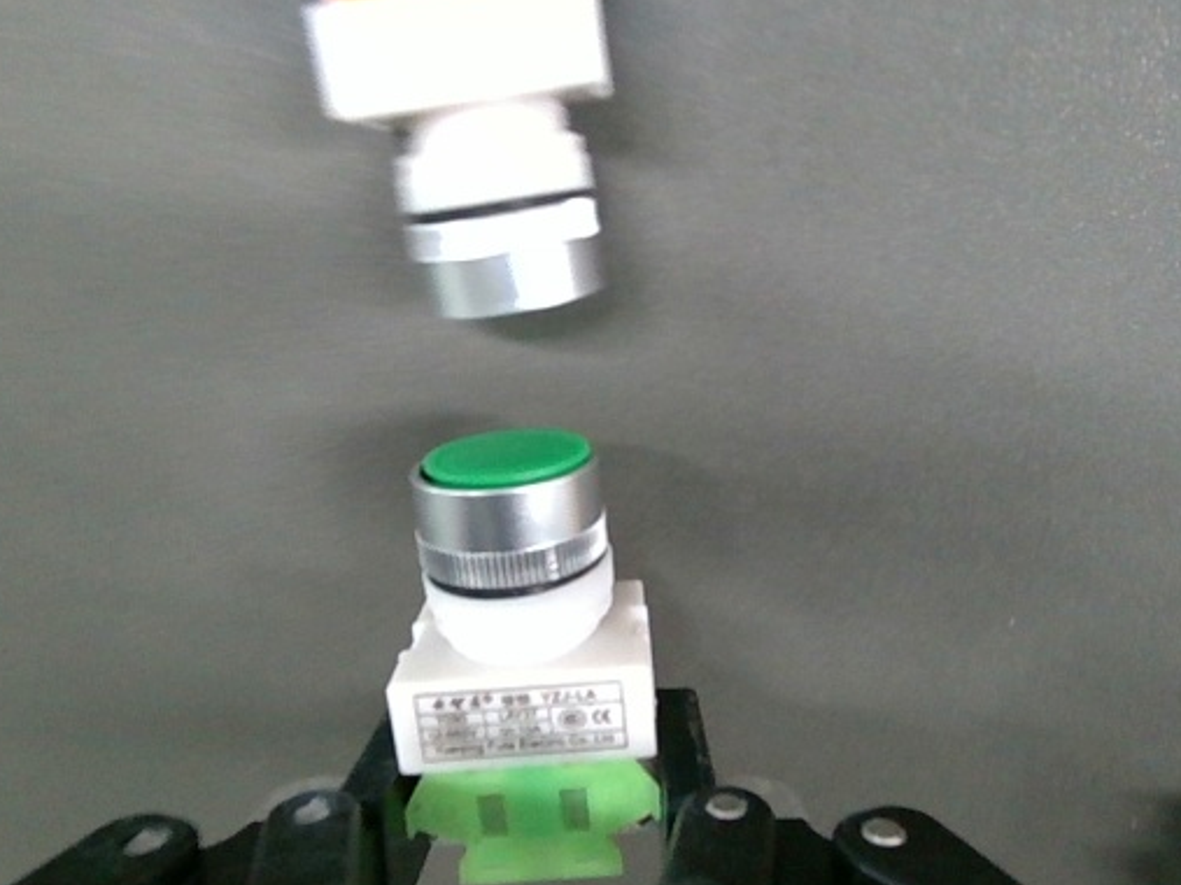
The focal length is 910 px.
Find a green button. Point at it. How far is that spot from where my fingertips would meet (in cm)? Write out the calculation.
Where the fingertips would meet: at (549, 779), depth ≈ 16.4 cm
Green button: at (492, 462), depth ≈ 13.6 cm
Forward = object depth − fingertip depth = 13.6 − 16.4 = -2.8 cm
Right of the fingertips ≈ -0.7 cm
Down from the fingertips ≈ -5.9 cm
Straight-line distance = √(forward² + right² + down²) = √((-2.8)² + (-0.7)² + (-5.9)²) = 6.6 cm
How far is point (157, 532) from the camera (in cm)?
17.5
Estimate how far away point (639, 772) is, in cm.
13.3
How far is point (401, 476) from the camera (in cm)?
17.0
